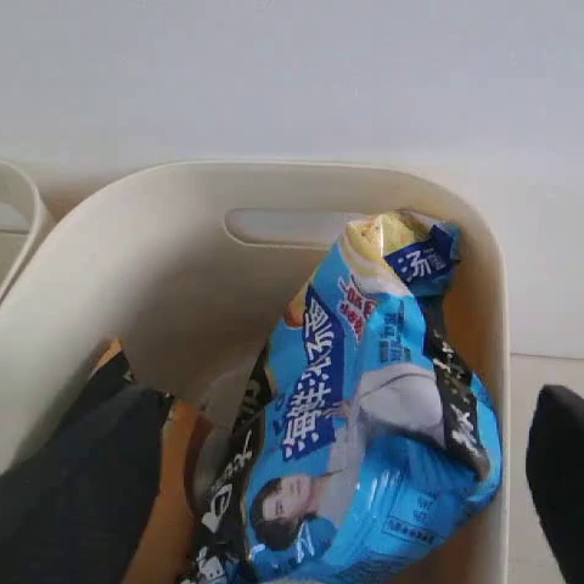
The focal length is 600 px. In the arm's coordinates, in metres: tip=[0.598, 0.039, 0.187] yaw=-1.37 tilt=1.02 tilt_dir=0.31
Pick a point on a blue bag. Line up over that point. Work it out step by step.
Blue bag: pixel (364, 462)
Where the gripper would land: (374, 491)
Offset right in the image ≈ -0.003 m
Offset up in the image ≈ 0.007 m
Image right, in the arm's axes = (cos(yaw), sin(yaw)) = (cos(-1.37), sin(-1.37)) = (0.199, -0.980)
Image up, in the arm's axes = (-sin(yaw), cos(yaw)) = (0.980, 0.199)
Move = offset right × image right + offset up × image up = -0.003 × (0.199, -0.980) + 0.007 × (0.980, 0.199) = (0.006, 0.004) m
Goal = tip + move = (0.598, 0.039) + (0.006, 0.004) = (0.604, 0.043) m
Distance to move = √(0.006² + 0.004²) = 0.007 m
Lined up already (within 0.02 m)? 0.007 < 0.02, so yes
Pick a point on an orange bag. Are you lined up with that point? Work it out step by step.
Orange bag: pixel (179, 488)
Where the gripper would land: (374, 491)
Offset right in the image ≈ -0.084 m
Offset up in the image ≈ 0.025 m
Image right, in the arm's axes = (cos(yaw), sin(yaw)) = (cos(-1.37), sin(-1.37)) = (0.199, -0.980)
Image up, in the arm's axes = (-sin(yaw), cos(yaw)) = (0.980, 0.199)
Move = offset right × image right + offset up × image up = -0.084 × (0.199, -0.980) + 0.025 × (0.980, 0.199) = (0.008, 0.087) m
Goal = tip + move = (0.598, 0.039) + (0.008, 0.087) = (0.606, 0.126) m
Distance to move = √(0.008² + 0.087²) = 0.087 m
Lined up (within 0.02 m)? 0.087 ≥ 0.02, so no
